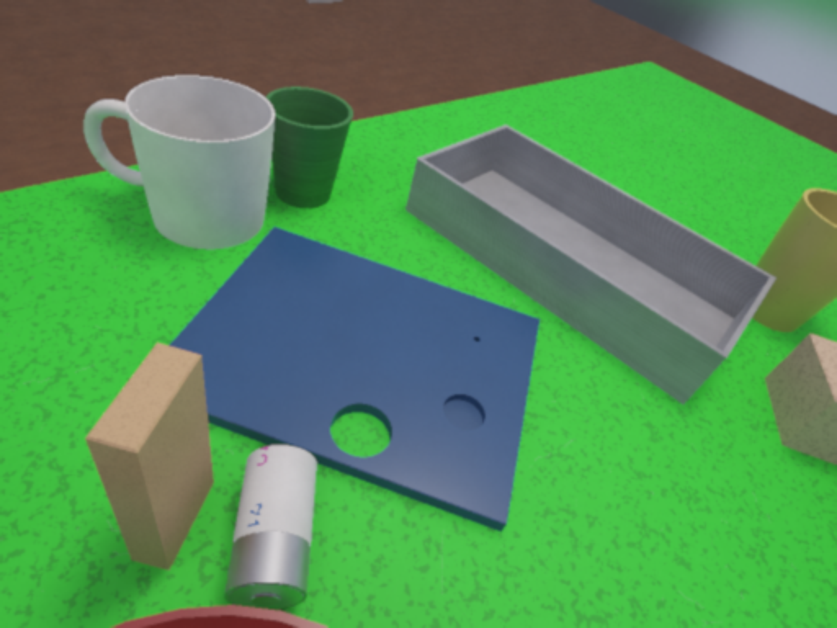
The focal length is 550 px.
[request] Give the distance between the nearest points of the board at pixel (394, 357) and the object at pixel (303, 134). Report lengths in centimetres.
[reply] About 4 cm.
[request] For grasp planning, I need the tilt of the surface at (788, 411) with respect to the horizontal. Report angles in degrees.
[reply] About 90 degrees.
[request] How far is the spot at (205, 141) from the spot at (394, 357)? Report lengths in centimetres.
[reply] About 17 cm.
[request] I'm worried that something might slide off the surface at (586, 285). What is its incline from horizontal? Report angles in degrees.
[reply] About 90 degrees.
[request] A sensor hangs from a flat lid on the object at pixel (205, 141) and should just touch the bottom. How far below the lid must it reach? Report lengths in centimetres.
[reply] About 8 cm.
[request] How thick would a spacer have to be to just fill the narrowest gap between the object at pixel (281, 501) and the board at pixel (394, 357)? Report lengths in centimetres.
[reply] About 1 cm.
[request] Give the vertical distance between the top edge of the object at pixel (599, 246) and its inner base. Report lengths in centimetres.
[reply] About 5 cm.
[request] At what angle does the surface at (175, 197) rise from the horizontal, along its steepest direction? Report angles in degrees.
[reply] About 86 degrees.
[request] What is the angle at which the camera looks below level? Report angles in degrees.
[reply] About 43 degrees.
